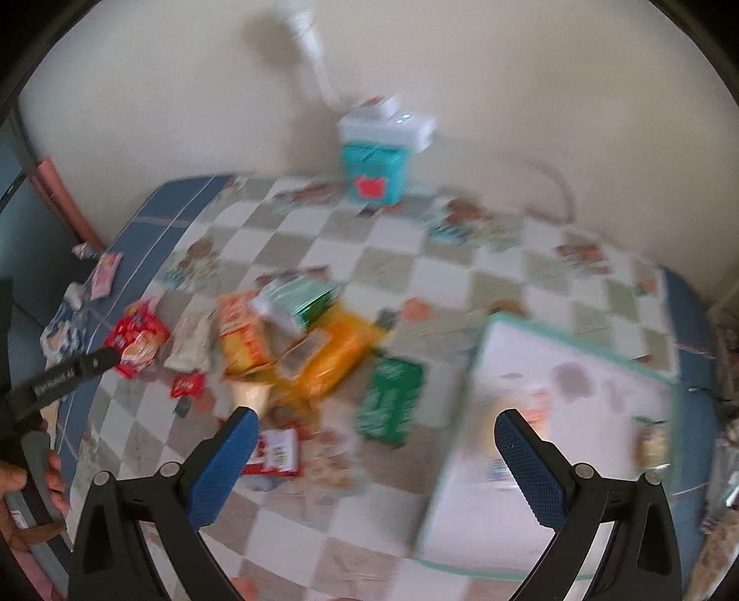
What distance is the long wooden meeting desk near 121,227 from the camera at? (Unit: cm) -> Not in view
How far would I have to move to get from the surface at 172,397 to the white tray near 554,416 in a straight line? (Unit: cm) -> 39.2 centimeters
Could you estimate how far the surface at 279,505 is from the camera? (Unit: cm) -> 20.5 centimeters
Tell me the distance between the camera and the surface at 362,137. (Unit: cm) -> 29.7 centimeters
